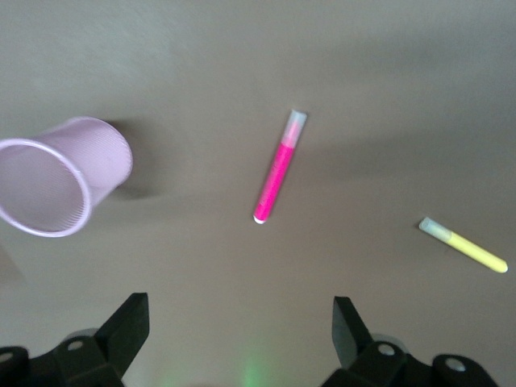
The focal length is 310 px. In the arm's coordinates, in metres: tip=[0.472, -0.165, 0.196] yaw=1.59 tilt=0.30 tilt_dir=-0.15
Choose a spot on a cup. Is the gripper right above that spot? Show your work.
Cup: pixel (56, 173)
Going straight down, the gripper lands at: (260, 183)
Gap right in the image: about -0.218 m
Gap up in the image: about 0.020 m
Image right, in the arm's axes = (cos(yaw), sin(yaw)) = (cos(1.59), sin(1.59)) = (-0.019, 1.000)
Image up, in the arm's axes = (-sin(yaw), cos(yaw)) = (-1.000, -0.019)
Move = gap right * image right + gap up * image up = -0.218 * (-0.019, 1.000) + 0.020 * (-1.000, -0.019) = (-0.016, -0.218) m
Target = tip + move = (0.472, -0.165) + (-0.016, -0.218) = (0.456, -0.383) m
Distance to move = sqrt((-0.016)^2 + (-0.218)^2) = 0.219 m
Lined up (within 0.02 m)? 0.219 >= 0.02, so no
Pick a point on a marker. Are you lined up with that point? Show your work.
Marker: pixel (276, 173)
Going straight down, the gripper lands at: (260, 183)
Gap right in the image: about 0.019 m
Gap up in the image: about 0.014 m
Image right, in the arm's axes = (cos(yaw), sin(yaw)) = (cos(1.59), sin(1.59)) = (-0.019, 1.000)
Image up, in the arm's axes = (-sin(yaw), cos(yaw)) = (-1.000, -0.019)
Move = gap right * image right + gap up * image up = 0.019 * (-0.019, 1.000) + 0.014 * (-1.000, -0.019) = (-0.014, 0.019) m
Target = tip + move = (0.472, -0.165) + (-0.014, 0.019) = (0.458, -0.146) m
Distance to move = sqrt((-0.014)^2 + 0.019^2) = 0.024 m
Lined up (within 0.02 m)? 0.024 >= 0.02, so no
